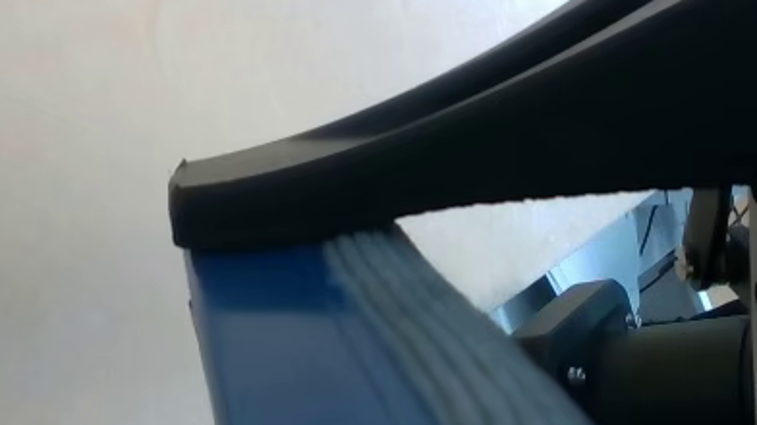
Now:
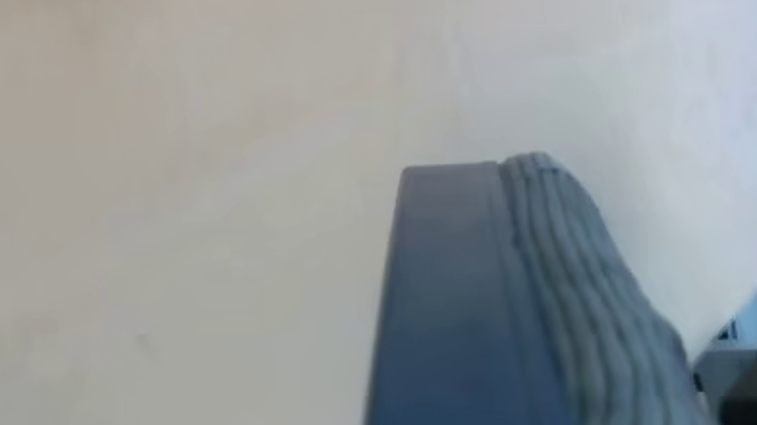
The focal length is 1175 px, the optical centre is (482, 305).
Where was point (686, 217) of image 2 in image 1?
hidden
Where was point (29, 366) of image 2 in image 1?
out of view
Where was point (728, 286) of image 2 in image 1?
[528, 252]
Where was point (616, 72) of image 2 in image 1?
[406, 26]
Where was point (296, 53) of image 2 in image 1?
out of view
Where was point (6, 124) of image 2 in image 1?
out of view
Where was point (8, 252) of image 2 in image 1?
out of view
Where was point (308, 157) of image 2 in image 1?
[52, 30]
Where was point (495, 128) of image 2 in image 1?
[268, 49]
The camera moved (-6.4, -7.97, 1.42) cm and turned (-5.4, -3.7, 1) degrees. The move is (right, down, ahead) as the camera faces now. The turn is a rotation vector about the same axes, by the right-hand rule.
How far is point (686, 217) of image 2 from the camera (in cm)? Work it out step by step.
Same point in image 1: hidden, so can't triangulate
Estimated depth ≈ 58.1 cm
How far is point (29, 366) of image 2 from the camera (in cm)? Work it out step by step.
Same point in image 1: out of view, so can't triangulate
Estimated depth ≈ 30.6 cm
